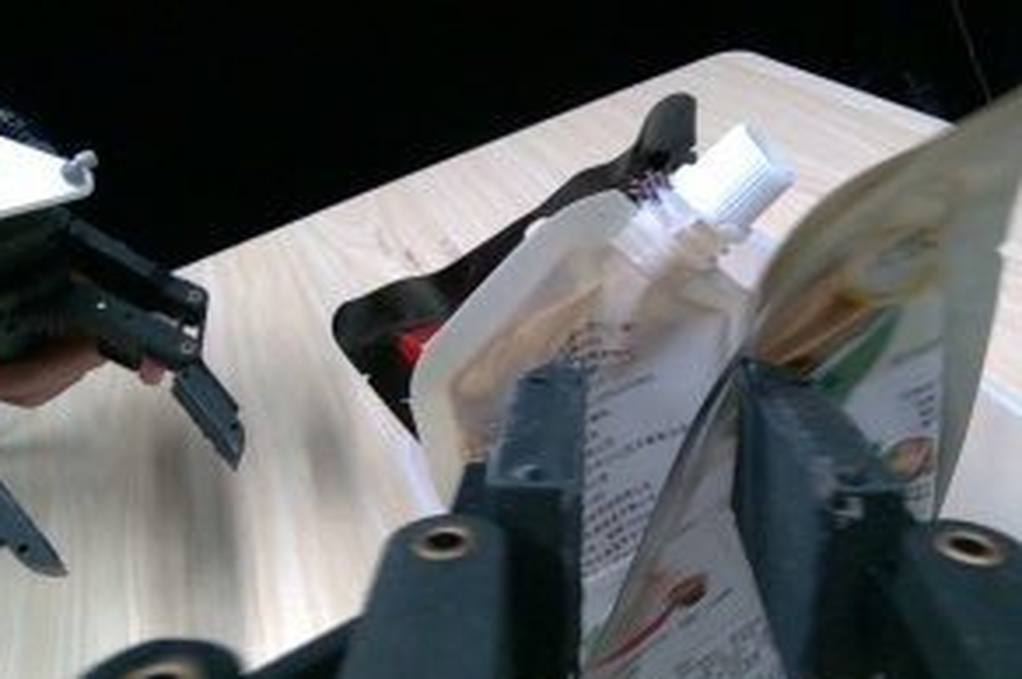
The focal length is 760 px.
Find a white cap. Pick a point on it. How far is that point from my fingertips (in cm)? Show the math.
Where the fingertips would meet: at (647, 408), depth ≈ 11.2 cm
White cap: at (733, 180), depth ≈ 15.8 cm
Forward = object depth − fingertip depth = 15.8 − 11.2 = 4.6 cm
Right of the fingertips ≈ 2.1 cm
Down from the fingertips ≈ -4.5 cm
Distance = √(forward² + right² + down²) = √(4.6² + 2.1² + (-4.5)²) = 6.8 cm
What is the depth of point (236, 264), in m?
0.528
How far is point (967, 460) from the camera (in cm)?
21.0
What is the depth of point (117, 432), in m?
0.408
